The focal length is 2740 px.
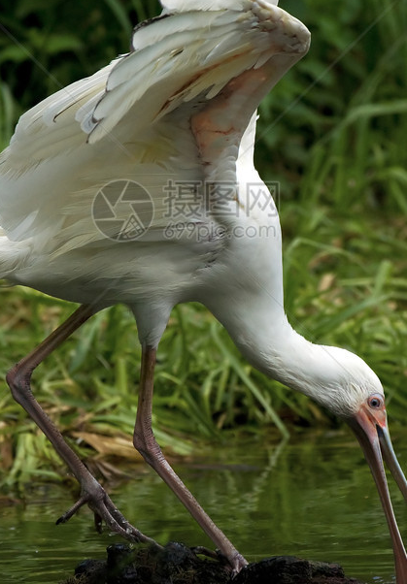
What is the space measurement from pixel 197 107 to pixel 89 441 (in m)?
3.52

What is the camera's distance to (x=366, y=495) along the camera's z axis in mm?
11033

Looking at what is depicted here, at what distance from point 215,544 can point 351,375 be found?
2.89 ft

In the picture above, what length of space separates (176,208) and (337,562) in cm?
145

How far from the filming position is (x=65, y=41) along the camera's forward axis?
17330 mm

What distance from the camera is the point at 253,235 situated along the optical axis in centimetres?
1002

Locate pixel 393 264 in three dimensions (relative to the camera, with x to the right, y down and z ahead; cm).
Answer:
(114, -17, 1648)

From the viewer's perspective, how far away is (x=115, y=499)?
11.5 meters

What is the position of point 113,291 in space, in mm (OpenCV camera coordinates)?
(-340, -2, 10323)

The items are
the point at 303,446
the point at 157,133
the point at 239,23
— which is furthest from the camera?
the point at 303,446

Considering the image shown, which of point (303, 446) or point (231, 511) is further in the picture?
point (303, 446)

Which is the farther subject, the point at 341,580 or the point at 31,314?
the point at 31,314

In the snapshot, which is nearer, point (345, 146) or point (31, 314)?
point (31, 314)

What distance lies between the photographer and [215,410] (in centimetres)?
1337

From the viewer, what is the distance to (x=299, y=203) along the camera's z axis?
17.3 m

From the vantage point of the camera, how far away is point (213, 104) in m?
9.14

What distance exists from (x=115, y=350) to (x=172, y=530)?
10.7ft

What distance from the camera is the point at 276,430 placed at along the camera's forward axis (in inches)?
528

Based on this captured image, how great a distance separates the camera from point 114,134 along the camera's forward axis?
9.34 meters

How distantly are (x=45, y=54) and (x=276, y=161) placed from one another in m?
2.12

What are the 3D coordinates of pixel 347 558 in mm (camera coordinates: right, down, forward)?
(491, 911, 9409)

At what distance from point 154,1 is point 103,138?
8614 millimetres

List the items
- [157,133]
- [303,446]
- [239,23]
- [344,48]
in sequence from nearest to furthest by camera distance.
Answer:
[239,23] < [157,133] < [303,446] < [344,48]
